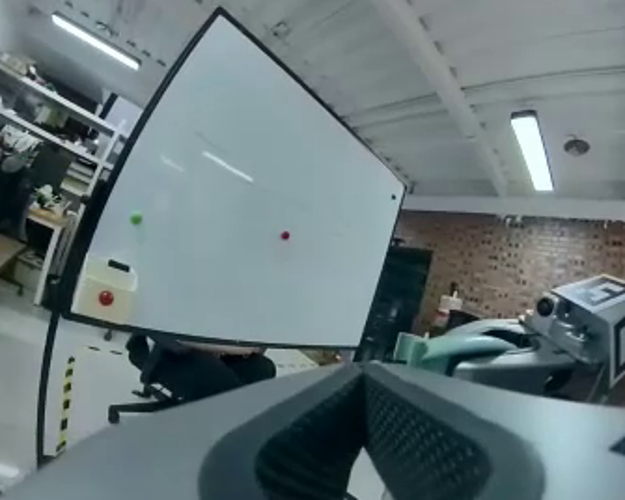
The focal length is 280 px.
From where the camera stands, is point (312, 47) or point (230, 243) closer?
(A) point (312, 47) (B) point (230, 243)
(B)
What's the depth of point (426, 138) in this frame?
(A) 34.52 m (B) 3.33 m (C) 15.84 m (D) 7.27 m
(B)
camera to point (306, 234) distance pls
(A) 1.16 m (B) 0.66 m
(A)
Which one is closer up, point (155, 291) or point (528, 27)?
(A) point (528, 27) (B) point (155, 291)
(B)
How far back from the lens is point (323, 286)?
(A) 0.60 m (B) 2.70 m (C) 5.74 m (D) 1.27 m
(D)
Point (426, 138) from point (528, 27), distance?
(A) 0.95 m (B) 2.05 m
(B)
